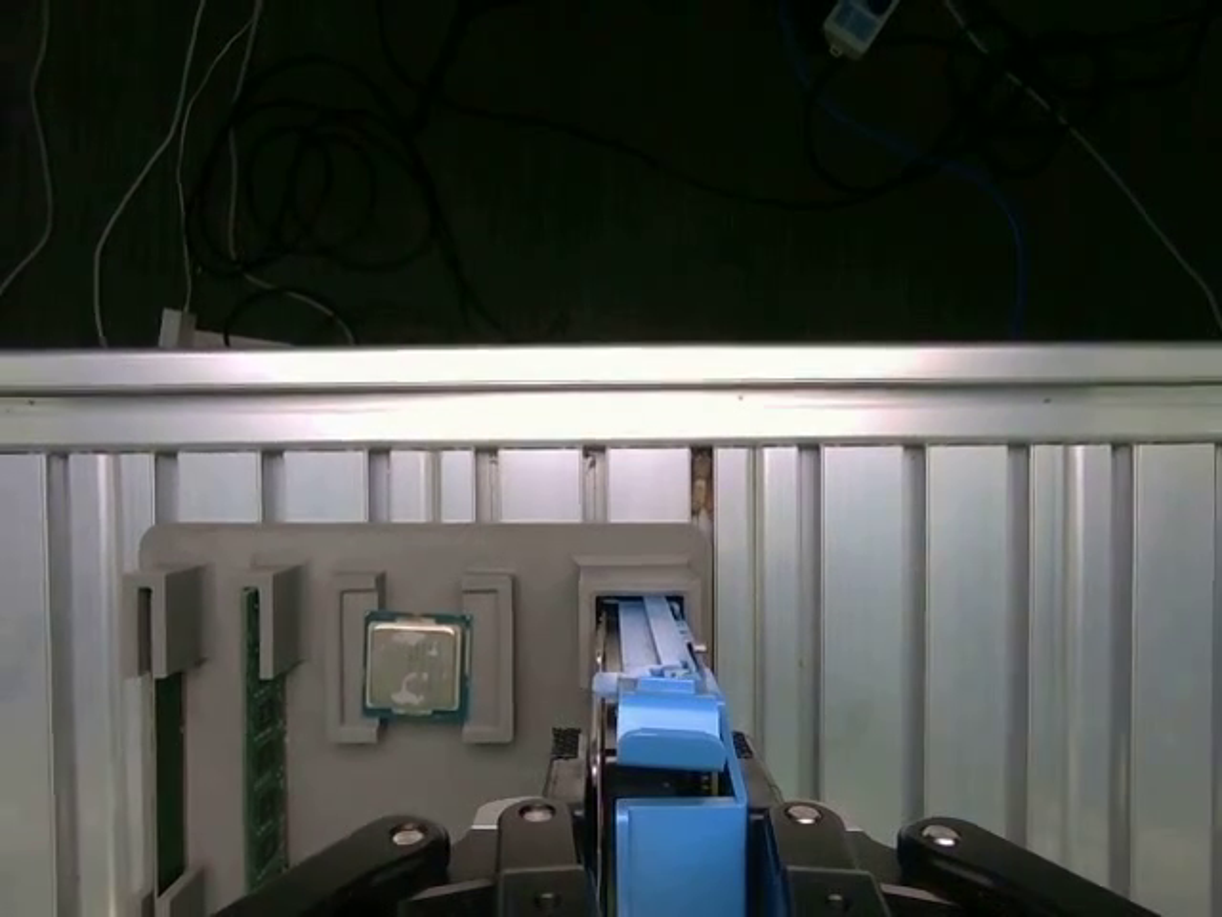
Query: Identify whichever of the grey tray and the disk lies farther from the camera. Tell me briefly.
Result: The grey tray, I'd say.
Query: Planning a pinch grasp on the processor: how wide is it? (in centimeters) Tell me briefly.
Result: That'd be about 3.6 centimeters.
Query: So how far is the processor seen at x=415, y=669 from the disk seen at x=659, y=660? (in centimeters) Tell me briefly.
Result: 12.1 centimeters or so.
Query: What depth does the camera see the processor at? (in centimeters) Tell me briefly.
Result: Roughly 26.2 centimeters.
